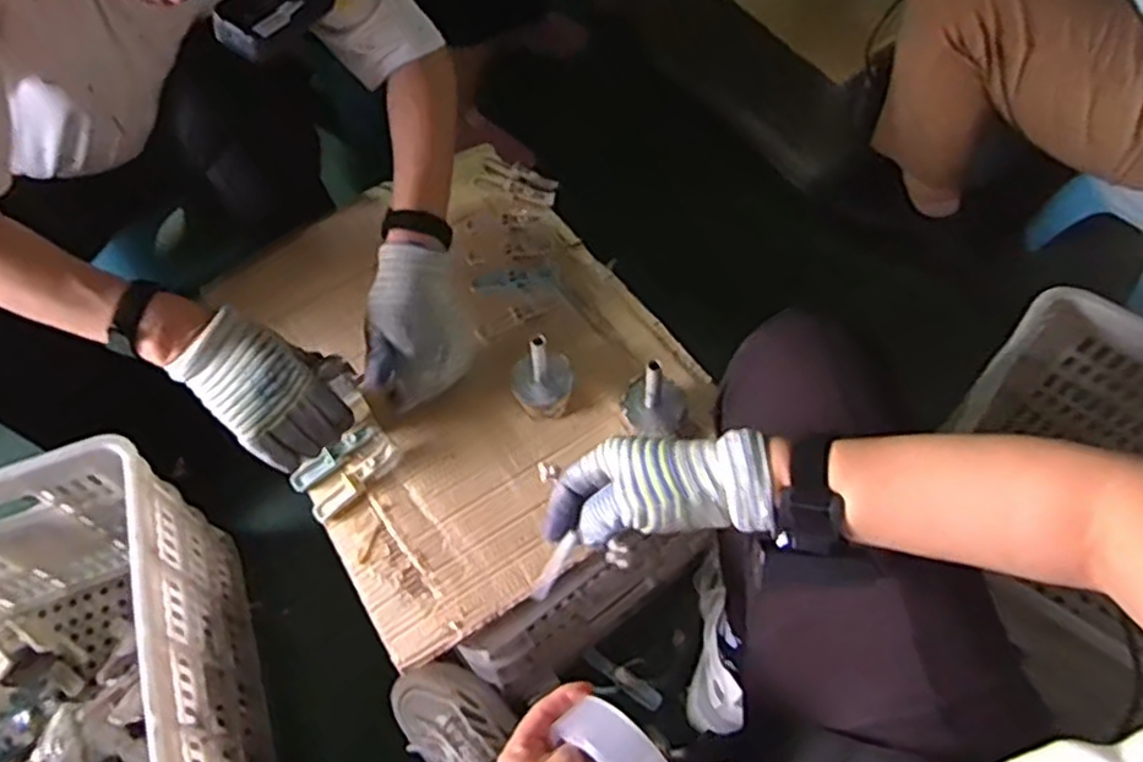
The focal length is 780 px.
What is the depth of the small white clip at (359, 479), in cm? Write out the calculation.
Edges: (312, 515), (397, 446)
Physical span ≈ 10.9 cm
Apparent span = sqrt((397 - 312)^2 + (515 - 446)^2) = 109 px
Distance = focal length * physical span / apparent span = 780 * 10.9 / 109 = 78.0 cm
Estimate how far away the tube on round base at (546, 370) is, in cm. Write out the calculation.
Edges: (540, 334), (540, 417)
Physical span ≈ 8.3 cm
Apparent span = 417 - 334 = 83 px
Distance = focal length * physical span / apparent span = 780 * 8.3 / 83 = 78.0 cm
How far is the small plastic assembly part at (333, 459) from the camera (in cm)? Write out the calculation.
Edges: (292, 487), (375, 426)
Physical span ≈ 10.5 cm
Apparent span = sqrt((375 - 292)^2 + (487 - 426)^2) = 103 px
Distance = focal length * physical span / apparent span = 780 * 10.5 / 103 = 79.5 cm
